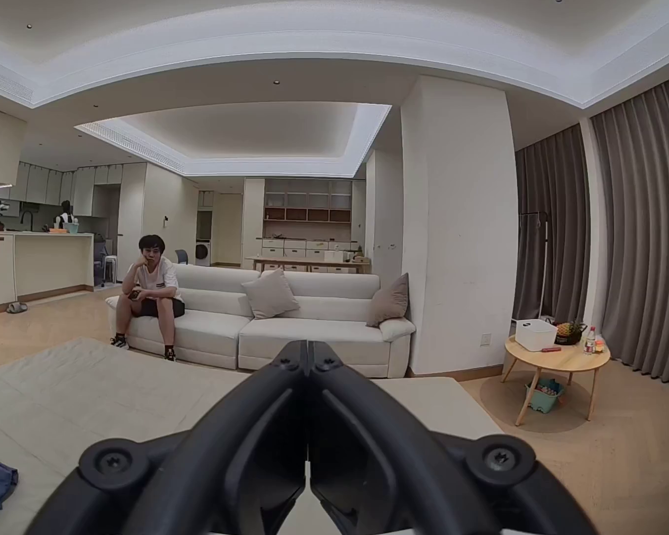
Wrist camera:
1. Distance of the surface at 436,314 from the lens?
6.5 ft
2. From the camera, how far is the surface at 101,112?
6.4 ft
3. How far do you reckon the surface at 101,112 is from the surface at 482,273?
13.0 ft
4. Would you say the surface at 524,329 sits under 2 ft away from the camera?
No
5. quick check: the surface at 82,181 or the surface at 482,273 closer to cam?
The surface at 482,273
6. Estimate the distance that separates the surface at 66,114 and the surface at 82,181.
11.1 ft
7. Quick check: how far is the surface at 436,314 from the surface at 524,329?
2.2 ft
